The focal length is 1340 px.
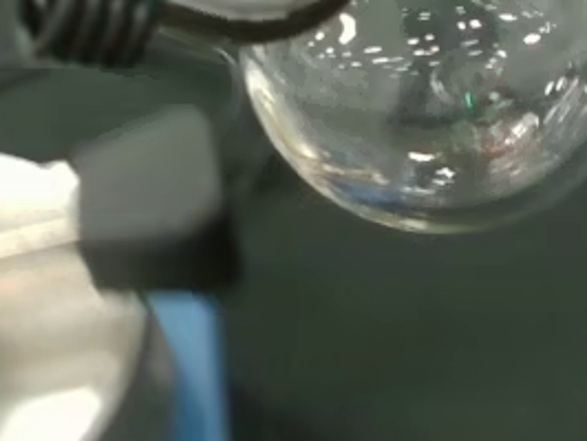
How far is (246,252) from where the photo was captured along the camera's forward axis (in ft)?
1.45

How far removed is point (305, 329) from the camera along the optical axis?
16.00 inches

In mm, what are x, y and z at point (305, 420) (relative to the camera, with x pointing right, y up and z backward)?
(3, -56, -376)

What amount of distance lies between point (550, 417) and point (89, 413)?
0.494ft

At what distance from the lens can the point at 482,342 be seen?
15.32 inches

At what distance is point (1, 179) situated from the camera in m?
0.32

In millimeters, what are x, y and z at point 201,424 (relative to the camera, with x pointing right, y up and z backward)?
(-20, -45, -295)

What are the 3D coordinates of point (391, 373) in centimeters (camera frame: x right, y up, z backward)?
(2.8, -4.4, -38.6)

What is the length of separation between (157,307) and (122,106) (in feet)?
0.73

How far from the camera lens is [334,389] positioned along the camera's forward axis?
385 millimetres

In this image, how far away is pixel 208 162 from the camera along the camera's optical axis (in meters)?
0.27

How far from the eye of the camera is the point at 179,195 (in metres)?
0.26

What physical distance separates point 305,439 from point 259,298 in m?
0.06

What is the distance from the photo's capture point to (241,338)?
0.41 m

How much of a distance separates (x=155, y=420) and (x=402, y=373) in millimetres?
120

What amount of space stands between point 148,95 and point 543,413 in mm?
237

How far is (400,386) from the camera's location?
381 mm
